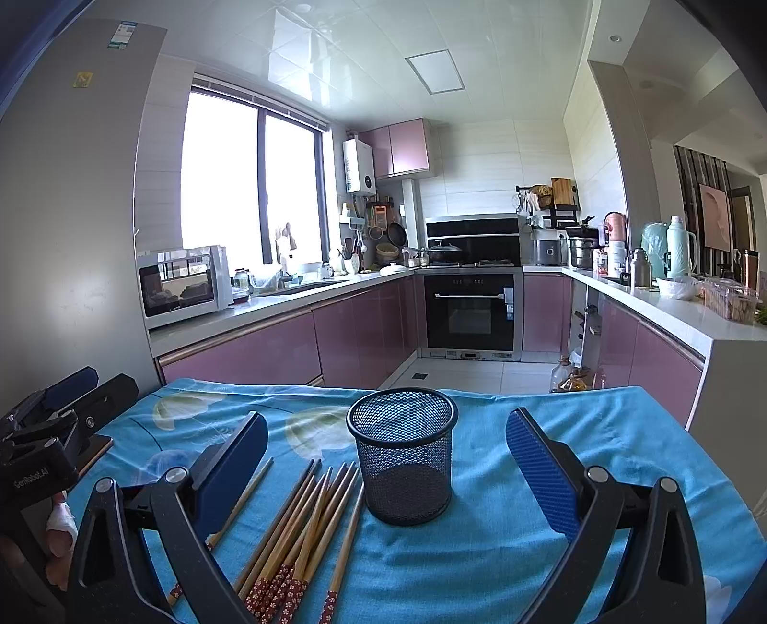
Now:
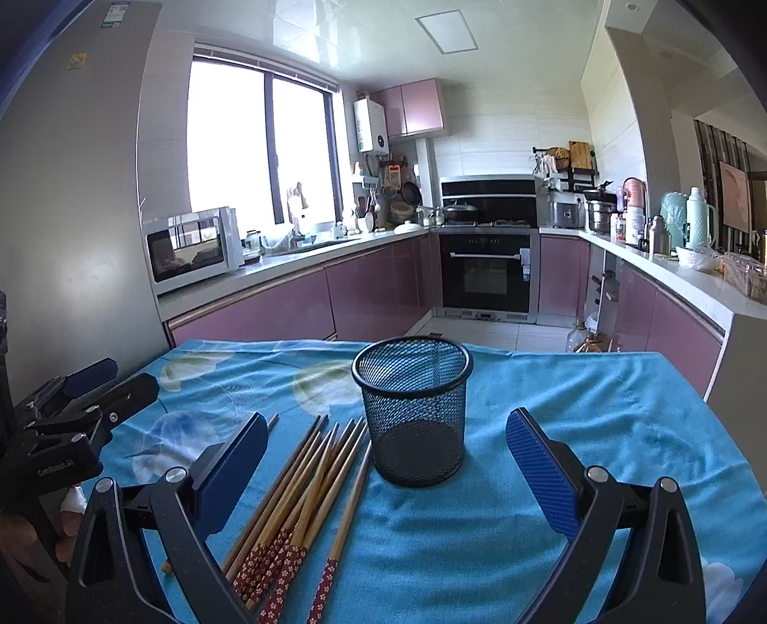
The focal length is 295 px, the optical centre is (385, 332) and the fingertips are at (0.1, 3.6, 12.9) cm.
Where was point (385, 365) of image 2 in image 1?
[376, 416]
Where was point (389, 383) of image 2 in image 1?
[381, 434]
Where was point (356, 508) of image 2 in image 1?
[352, 545]
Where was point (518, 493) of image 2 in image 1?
[502, 528]
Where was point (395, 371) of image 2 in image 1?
[386, 423]
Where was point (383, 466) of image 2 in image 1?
[376, 507]
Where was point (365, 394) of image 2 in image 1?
[358, 443]
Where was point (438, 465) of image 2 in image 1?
[428, 505]
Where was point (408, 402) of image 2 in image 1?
[398, 450]
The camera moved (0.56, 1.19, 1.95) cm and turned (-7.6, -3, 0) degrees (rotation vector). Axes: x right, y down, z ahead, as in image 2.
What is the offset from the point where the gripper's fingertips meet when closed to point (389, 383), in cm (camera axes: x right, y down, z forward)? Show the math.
Match in image 1: (381, 434)
Lens distortion: small
Without the rotation = (381, 434) rotated by (7.6, 3, 0) degrees = (396, 392)
Shift in y = 392 - 383 = 9 px, too small to triangulate
Estimated depth ≈ 23.8 cm
Right of the camera = (x - centre x) × depth / focal length = (389 - 385) × 23.8 / 295 = 0.3 cm
Down from the camera = (y - centre y) × depth / focal length = (383 - 332) × 23.8 / 295 = 4.1 cm
From the fingertips = (right, down, depth) - fingertips = (0.3, 4.1, 23.8) - (0.1, 3.6, 12.9) = (0.2, 0.5, 10.9) cm
Between the fingers? no
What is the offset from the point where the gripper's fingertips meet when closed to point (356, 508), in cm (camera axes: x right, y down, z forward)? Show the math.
Match in image 1: (352, 545)
Lens distortion: too large to triangulate
Estimated depth ≈ 19.0 cm
Right of the camera ≈ -2.1 cm
Down from the camera ≈ 13.0 cm
From the fingertips = (right, down, depth) - fingertips = (-2.1, 13.0, 19.0) - (0.1, 3.6, 12.9) = (-2.2, 9.4, 6.1) cm
Between the fingers? no
